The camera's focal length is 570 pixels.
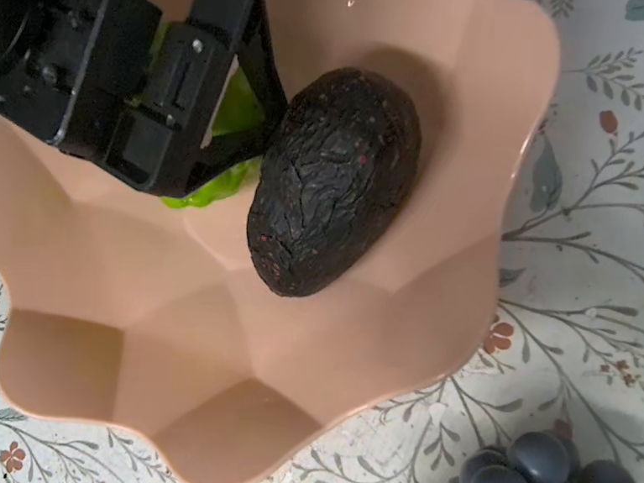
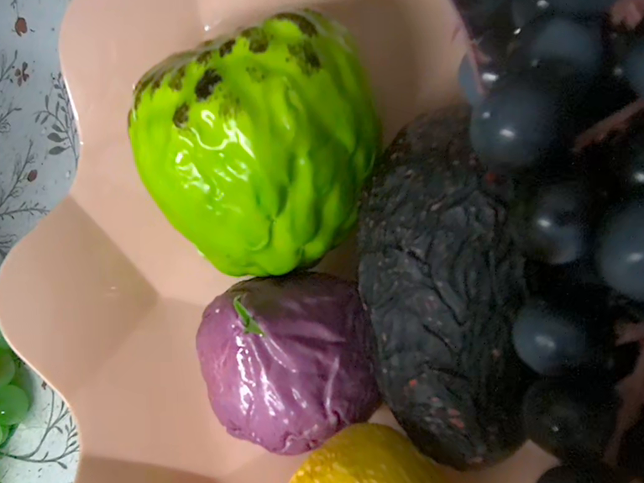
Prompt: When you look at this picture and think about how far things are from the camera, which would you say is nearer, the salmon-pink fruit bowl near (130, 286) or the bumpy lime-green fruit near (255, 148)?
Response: the bumpy lime-green fruit

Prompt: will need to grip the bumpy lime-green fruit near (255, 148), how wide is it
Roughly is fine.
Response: about 7cm

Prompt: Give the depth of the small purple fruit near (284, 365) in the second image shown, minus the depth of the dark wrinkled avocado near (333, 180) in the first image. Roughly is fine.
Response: -6cm

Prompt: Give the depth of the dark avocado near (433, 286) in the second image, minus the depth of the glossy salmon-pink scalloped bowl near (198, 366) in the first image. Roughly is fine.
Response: -12cm

